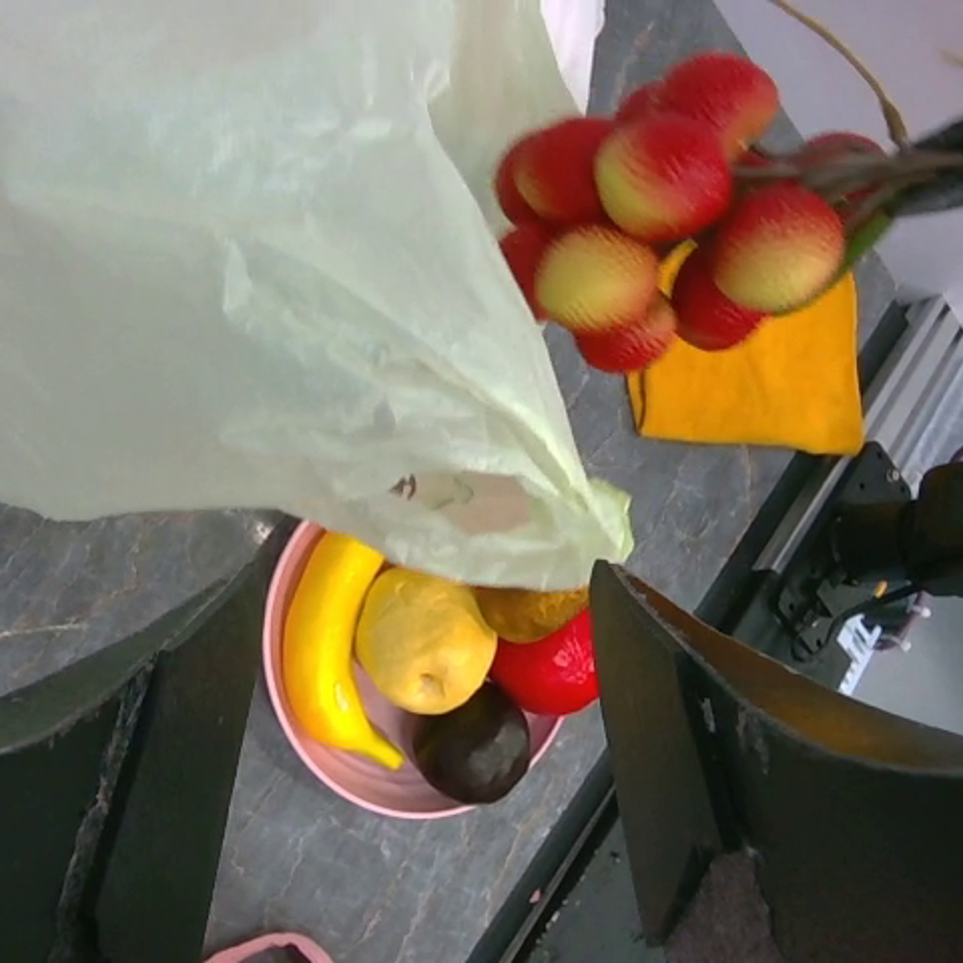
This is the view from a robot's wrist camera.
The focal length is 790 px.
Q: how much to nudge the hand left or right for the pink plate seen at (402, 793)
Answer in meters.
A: Close to 0.015 meters left.
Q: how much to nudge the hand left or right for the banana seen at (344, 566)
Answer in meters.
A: Close to 0.045 meters left.
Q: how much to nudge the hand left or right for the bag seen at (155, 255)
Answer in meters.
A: Close to 0.059 meters left.
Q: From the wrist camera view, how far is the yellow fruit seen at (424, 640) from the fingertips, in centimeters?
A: Close to 24.7 centimeters.
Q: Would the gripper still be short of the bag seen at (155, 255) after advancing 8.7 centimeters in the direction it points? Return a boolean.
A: false
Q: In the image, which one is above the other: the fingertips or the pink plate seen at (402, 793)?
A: In the image, the fingertips are above the pink plate seen at (402, 793).
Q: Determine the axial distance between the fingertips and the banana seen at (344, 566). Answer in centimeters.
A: About 15.0 centimeters.
